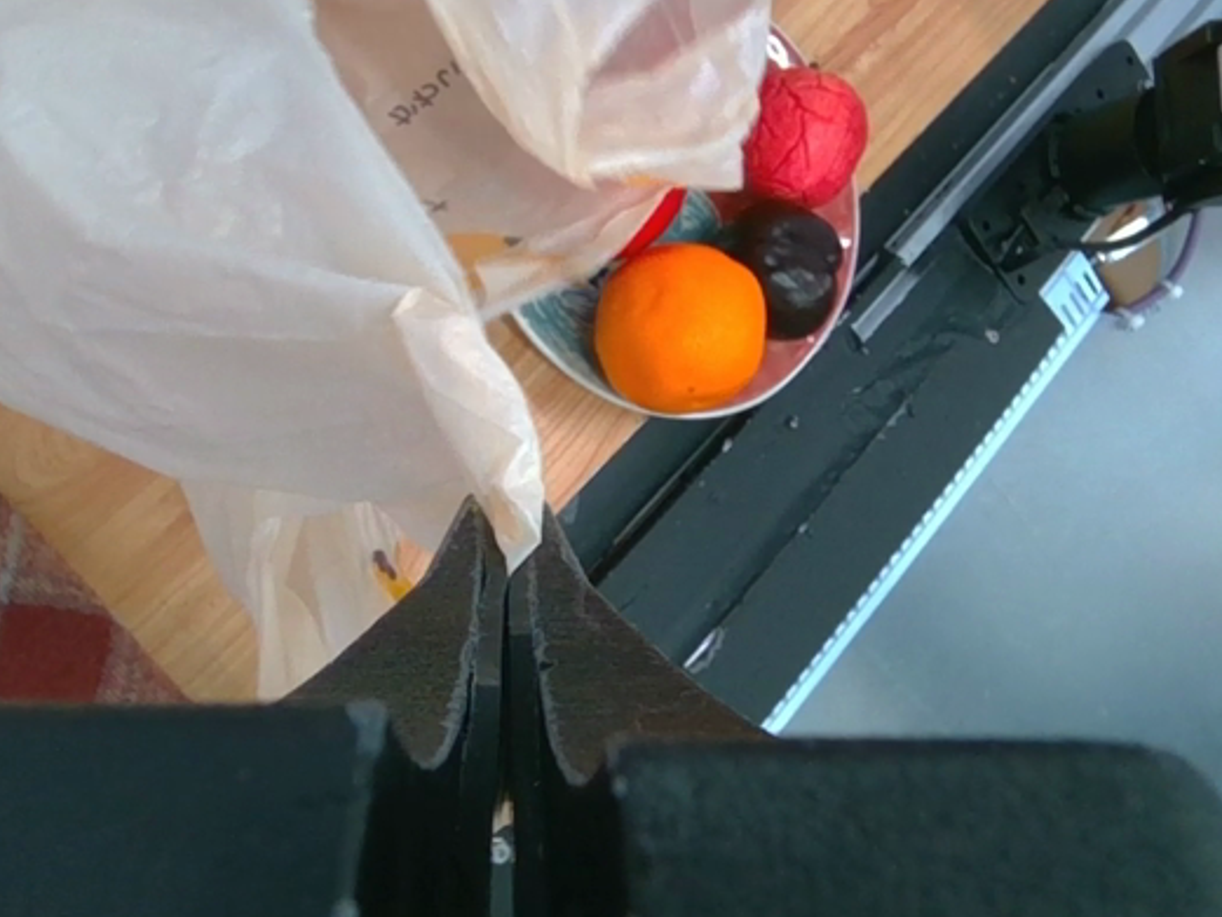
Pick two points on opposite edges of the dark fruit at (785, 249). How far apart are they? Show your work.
Actual size: about 6.3 cm
Opposite edges: (762, 202), (822, 324)
Apparent size = sqrt((822 - 762)^2 + (324 - 202)^2) = 136 px
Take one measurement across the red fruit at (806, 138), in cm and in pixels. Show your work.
Actual size: about 5.8 cm
Opposite edges: (790, 201), (824, 74)
Apparent size = sqrt((824 - 790)^2 + (201 - 74)^2) = 131 px
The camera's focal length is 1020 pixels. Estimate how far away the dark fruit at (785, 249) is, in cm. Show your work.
Depth = focal length * actual size / apparent size = 1020 * 6.3 / 136 = 47.2 cm
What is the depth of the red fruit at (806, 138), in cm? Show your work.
Depth = focal length * actual size / apparent size = 1020 * 5.8 / 131 = 45.2 cm
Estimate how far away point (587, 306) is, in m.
0.465
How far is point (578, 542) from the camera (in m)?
0.489
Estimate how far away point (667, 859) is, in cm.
3.1
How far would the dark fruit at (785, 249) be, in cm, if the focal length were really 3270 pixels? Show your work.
Depth = focal length * actual size / apparent size = 3270 * 6.3 / 136 = 151.5 cm
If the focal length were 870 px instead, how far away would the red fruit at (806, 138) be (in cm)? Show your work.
Depth = focal length * actual size / apparent size = 870 * 5.8 / 131 = 38.5 cm
